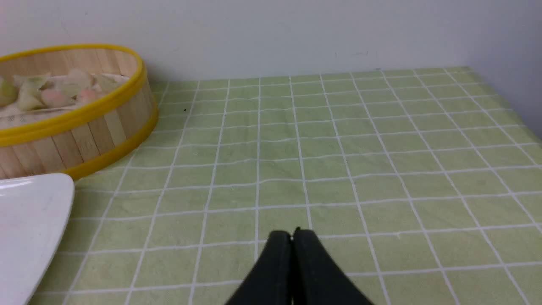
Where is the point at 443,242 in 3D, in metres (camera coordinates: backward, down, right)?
(-0.316, 0.068, 0.134)

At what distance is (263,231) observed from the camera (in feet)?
1.102

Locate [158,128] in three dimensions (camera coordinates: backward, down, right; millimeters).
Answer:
(-494, -40, -155)

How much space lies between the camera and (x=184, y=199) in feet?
1.232

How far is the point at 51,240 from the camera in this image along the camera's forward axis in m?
0.313

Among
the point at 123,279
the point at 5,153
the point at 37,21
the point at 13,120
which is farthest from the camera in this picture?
the point at 37,21

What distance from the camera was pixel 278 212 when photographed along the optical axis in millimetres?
354

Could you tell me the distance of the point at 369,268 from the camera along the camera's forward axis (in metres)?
0.298

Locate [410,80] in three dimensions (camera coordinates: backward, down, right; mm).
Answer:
(-570, -116, 193)

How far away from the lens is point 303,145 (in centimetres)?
44.5

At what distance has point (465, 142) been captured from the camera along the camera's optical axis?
43.1 centimetres

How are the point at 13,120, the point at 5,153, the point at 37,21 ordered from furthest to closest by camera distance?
the point at 37,21 > the point at 13,120 > the point at 5,153

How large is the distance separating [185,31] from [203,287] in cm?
40.8

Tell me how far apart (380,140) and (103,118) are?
30.7 centimetres

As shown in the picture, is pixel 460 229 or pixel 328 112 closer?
pixel 460 229

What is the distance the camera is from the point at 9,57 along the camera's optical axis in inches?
21.18

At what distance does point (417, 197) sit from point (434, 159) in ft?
0.220

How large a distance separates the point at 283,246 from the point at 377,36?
53.7cm

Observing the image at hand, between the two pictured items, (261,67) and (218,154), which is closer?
(218,154)

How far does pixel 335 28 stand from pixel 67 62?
0.398 m

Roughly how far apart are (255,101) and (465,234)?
32.4cm

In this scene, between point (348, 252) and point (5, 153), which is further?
point (5, 153)

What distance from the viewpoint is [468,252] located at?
12.02 inches
